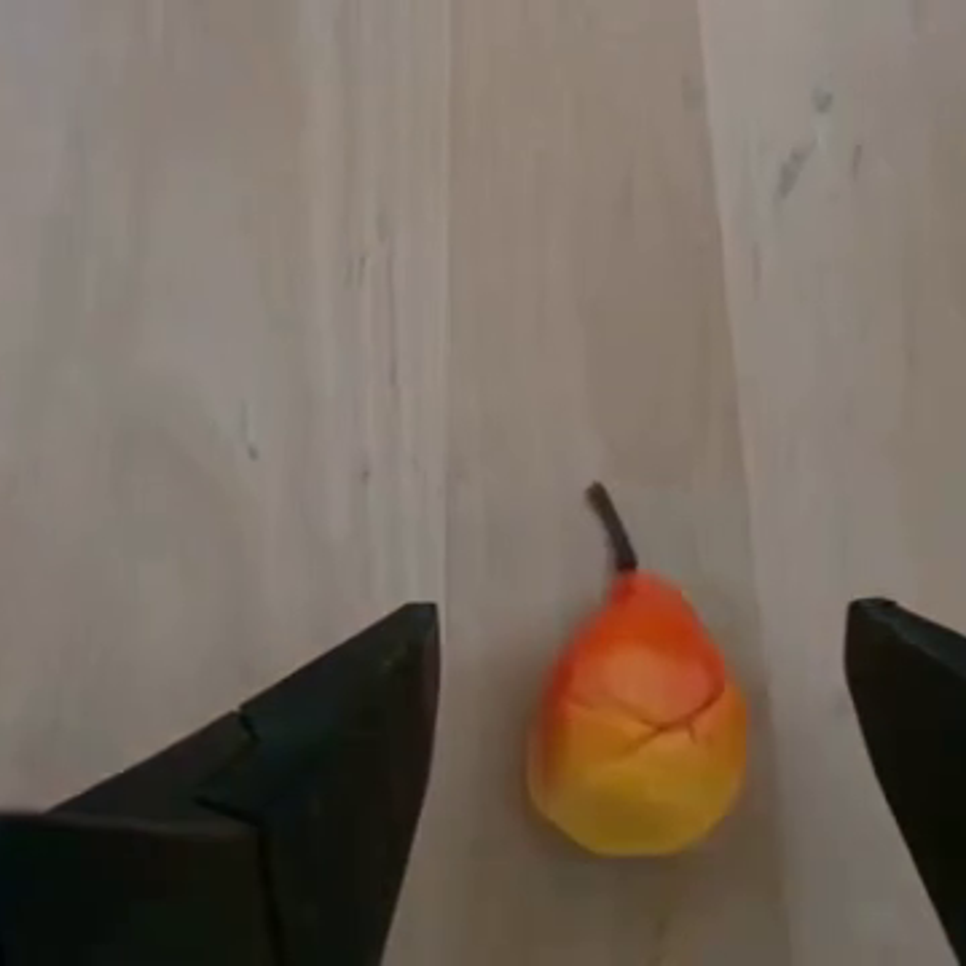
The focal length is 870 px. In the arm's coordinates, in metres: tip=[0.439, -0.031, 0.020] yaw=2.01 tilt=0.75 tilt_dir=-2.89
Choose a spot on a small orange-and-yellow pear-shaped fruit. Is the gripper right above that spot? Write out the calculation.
Small orange-and-yellow pear-shaped fruit: at (634, 723)
Going straight down, the gripper lands at: (639, 633)
Gap right in the image ~ -0.002 m
Gap up in the image ~ -0.011 m
Image right, in the arm's axes = (cos(yaw), sin(yaw)) = (cos(2.01), sin(2.01)) = (-0.425, 0.905)
Image up, in the arm's axes = (-sin(yaw), cos(yaw)) = (-0.905, -0.425)
Move = gap right * image right + gap up * image up = -0.002 * (-0.425, 0.905) + (-0.011) * (-0.905, -0.425) = (0.011, 0.003) m
Target = tip + move = (0.439, -0.031) + (0.011, 0.003) = (0.450, -0.028) m
Distance to move = sqrt(0.011**2 + 0.003**2) = 0.011 m
Lined up (within 0.02 m)? 0.011 < 0.02, so yes
